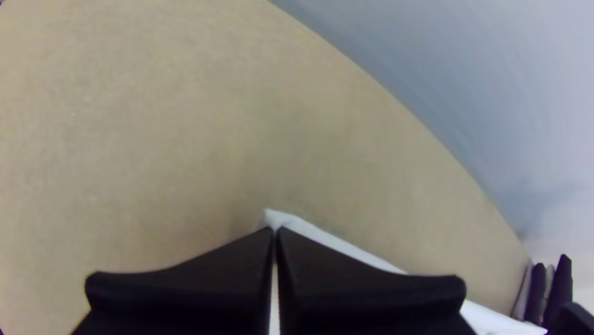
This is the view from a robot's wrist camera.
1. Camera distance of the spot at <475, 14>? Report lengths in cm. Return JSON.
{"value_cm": 24.1}
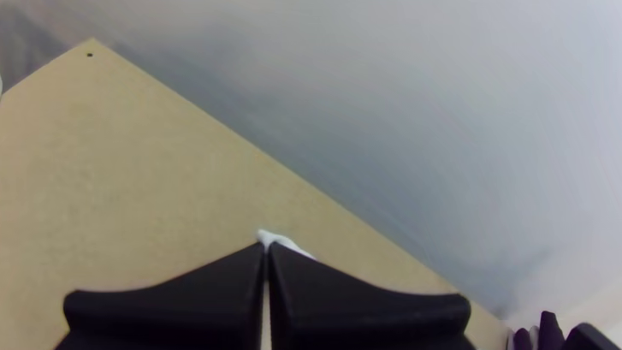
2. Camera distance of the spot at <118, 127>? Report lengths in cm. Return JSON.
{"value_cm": 21.8}
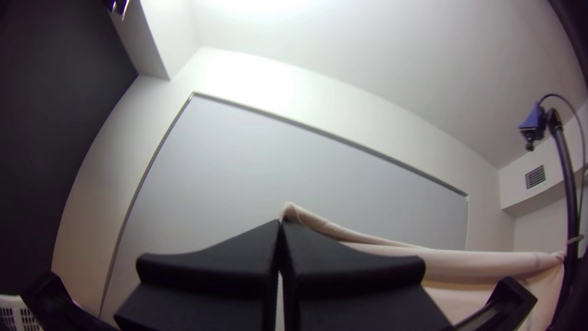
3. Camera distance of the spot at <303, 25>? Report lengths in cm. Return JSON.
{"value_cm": 101.8}
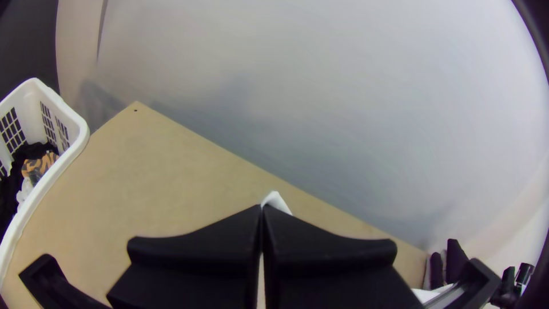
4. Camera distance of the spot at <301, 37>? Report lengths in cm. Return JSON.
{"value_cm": 32.3}
